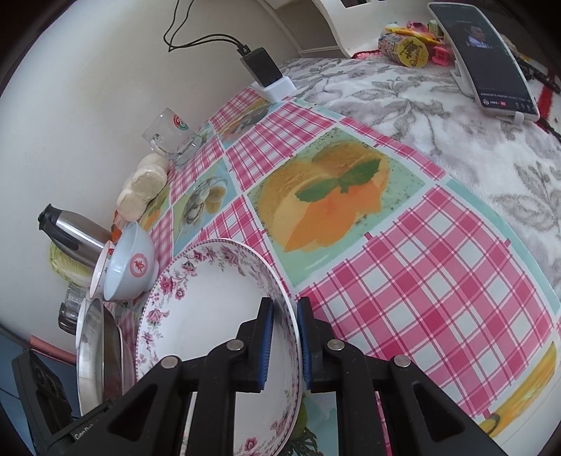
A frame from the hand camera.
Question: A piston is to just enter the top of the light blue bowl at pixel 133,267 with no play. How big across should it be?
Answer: 4.3 inches

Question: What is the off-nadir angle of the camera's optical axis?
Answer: 45°

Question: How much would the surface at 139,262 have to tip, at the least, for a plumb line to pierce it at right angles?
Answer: 73°

